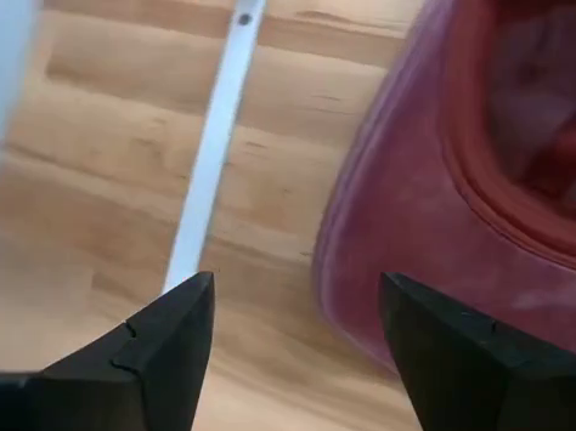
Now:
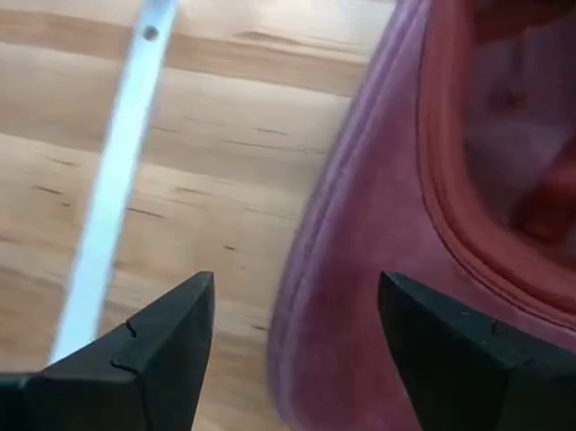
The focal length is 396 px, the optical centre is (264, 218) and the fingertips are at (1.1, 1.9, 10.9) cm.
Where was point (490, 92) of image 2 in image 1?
[517, 65]
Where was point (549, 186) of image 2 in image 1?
[556, 148]
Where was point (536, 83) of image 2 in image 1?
[559, 57]
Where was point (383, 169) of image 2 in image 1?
[408, 132]
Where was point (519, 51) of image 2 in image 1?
[546, 29]
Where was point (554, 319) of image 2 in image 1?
[547, 256]
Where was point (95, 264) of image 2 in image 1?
[199, 205]
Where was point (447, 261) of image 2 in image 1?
[461, 206]
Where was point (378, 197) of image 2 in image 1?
[403, 152]
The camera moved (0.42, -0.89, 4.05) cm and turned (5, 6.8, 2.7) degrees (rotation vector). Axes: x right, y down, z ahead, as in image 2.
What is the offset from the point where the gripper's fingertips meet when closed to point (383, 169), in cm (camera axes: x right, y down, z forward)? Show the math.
Same point in image 1: (408, 132)
Lens distortion: too large to triangulate
Estimated depth: about 13.8 cm
Right of the camera = (x - centre x) * depth / focal length = (383 - 264) * 13.8 / 396 = 4.1 cm
Down from the camera = (y - centre y) * depth / focal length = (169 - 218) * 13.8 / 396 = -1.7 cm
Offset = (right, down, depth) - fingertips = (4.1, -1.7, 13.8) - (1.1, 1.9, 10.9) = (3.0, -3.6, 2.9) cm
Between the fingers? no
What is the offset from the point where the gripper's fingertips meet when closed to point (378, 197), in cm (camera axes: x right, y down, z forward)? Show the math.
Same point in image 1: (403, 152)
Lens distortion: too large to triangulate
Estimated depth: about 13.8 cm
Right of the camera = (x - centre x) * depth / focal length = (378 - 264) * 13.8 / 396 = 4.0 cm
Down from the camera = (y - centre y) * depth / focal length = (197 - 218) * 13.8 / 396 = -0.7 cm
Offset = (right, down, depth) - fingertips = (4.0, -0.7, 13.8) - (1.1, 1.9, 10.9) = (2.9, -2.6, 2.9) cm
Between the fingers? no
